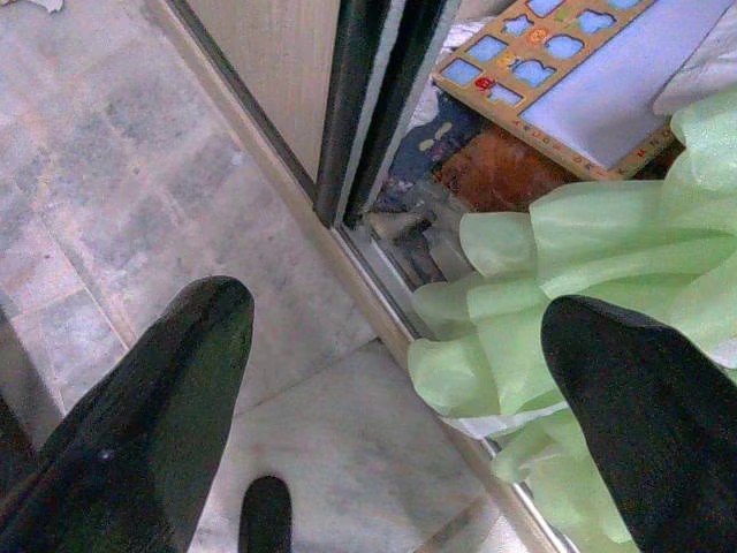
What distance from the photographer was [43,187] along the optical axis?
0.670 meters

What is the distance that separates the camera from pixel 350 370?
660 mm

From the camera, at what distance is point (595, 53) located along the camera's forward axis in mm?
390

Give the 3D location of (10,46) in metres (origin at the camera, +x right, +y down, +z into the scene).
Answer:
(-0.554, -0.354, 0.715)

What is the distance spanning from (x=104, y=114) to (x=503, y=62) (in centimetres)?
60.6

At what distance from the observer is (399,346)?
0.650m

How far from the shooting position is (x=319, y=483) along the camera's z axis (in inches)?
24.40

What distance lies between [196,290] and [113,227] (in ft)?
2.199

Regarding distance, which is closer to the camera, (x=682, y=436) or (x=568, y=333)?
(x=682, y=436)

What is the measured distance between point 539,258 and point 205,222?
506 mm

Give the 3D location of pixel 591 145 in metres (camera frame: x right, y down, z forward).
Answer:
(0.169, -0.100, 0.356)

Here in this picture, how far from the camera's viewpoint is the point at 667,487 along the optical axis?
65mm

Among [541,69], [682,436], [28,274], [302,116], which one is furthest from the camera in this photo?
[28,274]

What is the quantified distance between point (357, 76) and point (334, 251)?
0.339m

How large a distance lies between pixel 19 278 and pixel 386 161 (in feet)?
1.753

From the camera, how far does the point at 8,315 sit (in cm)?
62.0

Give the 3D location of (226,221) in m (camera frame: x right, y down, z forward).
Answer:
(-0.214, -0.081, 0.688)

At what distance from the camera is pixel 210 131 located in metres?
0.720

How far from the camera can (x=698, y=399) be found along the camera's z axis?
6.1cm

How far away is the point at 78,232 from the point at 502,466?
63.1cm

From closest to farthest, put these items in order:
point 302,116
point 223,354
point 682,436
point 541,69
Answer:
point 682,436 < point 223,354 < point 541,69 < point 302,116

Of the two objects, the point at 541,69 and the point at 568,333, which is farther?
the point at 541,69

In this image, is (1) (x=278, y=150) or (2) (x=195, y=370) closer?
(2) (x=195, y=370)
